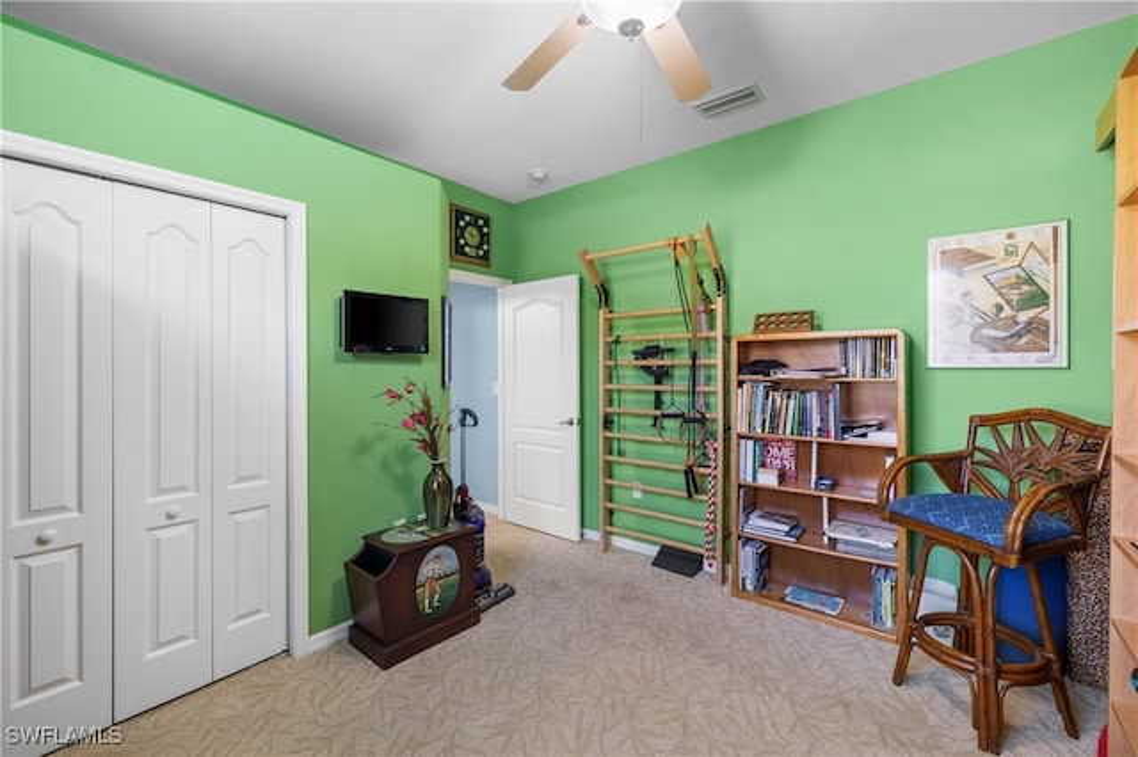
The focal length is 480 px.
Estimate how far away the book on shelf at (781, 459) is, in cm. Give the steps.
Edge pixels: (785, 440), (785, 478)
Physical span ≈ 22.0 cm
Span in pixels = 478 - 440 = 38 px
Depth = focal length * physical span / span in pixels = 480 * 22.0 / 38 = 277.9 cm
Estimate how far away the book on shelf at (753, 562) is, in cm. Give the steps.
Edge pixels: (753, 539), (753, 593)
Physical span ≈ 31.8 cm
Span in pixels = 593 - 539 = 54 px
Depth = focal length * physical span / span in pixels = 480 * 31.8 / 54 = 282.7 cm
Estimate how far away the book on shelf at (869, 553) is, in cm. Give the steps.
Edge pixels: (834, 546), (897, 557)
Physical span ≈ 33.1 cm
Span in pixels = sqrt((897 - 834)^2 + (557 - 546)^2) = 64 px
Depth = focal length * physical span / span in pixels = 480 * 33.1 / 64 = 248.2 cm
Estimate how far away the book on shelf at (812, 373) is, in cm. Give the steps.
Edge pixels: (770, 373), (843, 372)
Physical span ≈ 40.0 cm
Span in pixels = sqrt((843 - 770)^2 + (373 - 372)^2) = 73 px
Depth = focal length * physical span / span in pixels = 480 * 40.0 / 73 = 263.0 cm
